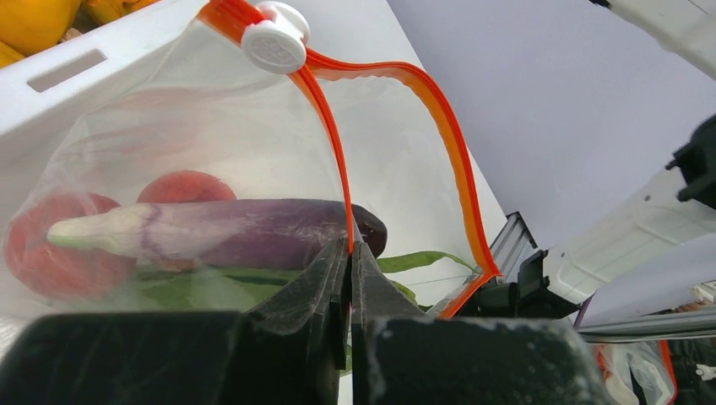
Could you estimate how far the surface at x=615, y=142 is from the camera, in cm? Return JSON. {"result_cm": 67.2}
how far behind the surface at x=697, y=147, depth-wise, is the surface at x=604, y=272, in cm? Return JSON. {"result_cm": 10.0}
Need depth of the surface at x=652, y=277 from the camera. Give it in cm. Return JSON. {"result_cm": 74.2}
Which is farther away in this picture, the surface at x=97, y=24 or the surface at x=618, y=174? Return JSON. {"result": "surface at x=618, y=174"}
Please estimate how far the surface at x=604, y=272 lies from the surface at x=697, y=147. Give it in cm. Return JSON. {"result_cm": 17.3}
